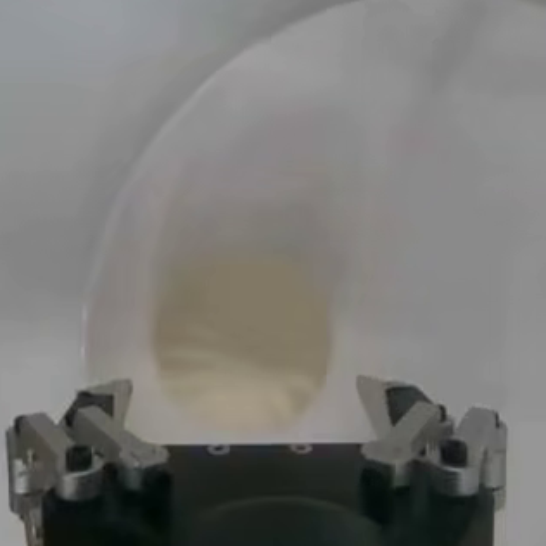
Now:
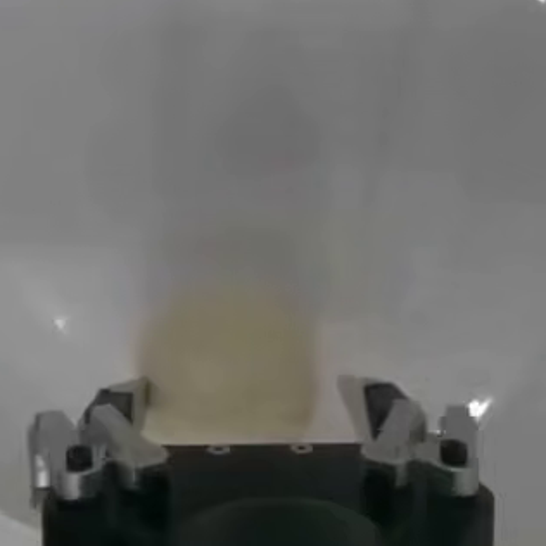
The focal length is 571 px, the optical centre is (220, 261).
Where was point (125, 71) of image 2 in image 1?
[362, 268]
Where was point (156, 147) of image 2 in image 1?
[377, 330]
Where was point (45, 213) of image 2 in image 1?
[281, 375]
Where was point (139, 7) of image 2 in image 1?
[382, 220]
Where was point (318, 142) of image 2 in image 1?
[510, 339]
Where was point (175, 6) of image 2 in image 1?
[411, 221]
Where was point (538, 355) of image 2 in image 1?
out of view
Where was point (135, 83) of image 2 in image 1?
[369, 278]
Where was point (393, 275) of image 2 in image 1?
out of view
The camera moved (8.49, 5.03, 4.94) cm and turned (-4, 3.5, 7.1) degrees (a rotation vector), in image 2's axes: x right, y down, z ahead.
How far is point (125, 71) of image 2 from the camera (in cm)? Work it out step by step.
In image 1: (362, 268)
Lens distortion: small
With the camera's turn undone = (362, 268) rotated by (4, -3.5, -7.1) degrees = (323, 213)
Shift in x = 323 - 125 = 198 px
Pixels from centre = 323 - 220 = 103 px
Depth = (focal length * move right - pixels from centre * move ahead) / shift = (571 * 8.49 - 103 * 4.94) / 198 = (4847.79 - 508.82) / 198 = 4338.97 / 198 = 21.9 cm
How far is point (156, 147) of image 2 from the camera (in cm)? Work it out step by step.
In image 1: (377, 330)
Lens distortion: small
With the camera's turn undone = (377, 330) rotated by (4, -3.5, -7.1) degrees = (344, 272)
Shift in x = 344 - 156 = 188 px
Pixels from centre = 344 - 220 = 124 px
Depth = (focal length * move right - pixels from centre * move ahead) / shift = (571 * 8.49 - 124 * 4.94) / 188 = (4847.79 - 612.56) / 188 = 4235.23 / 188 = 22.5 cm
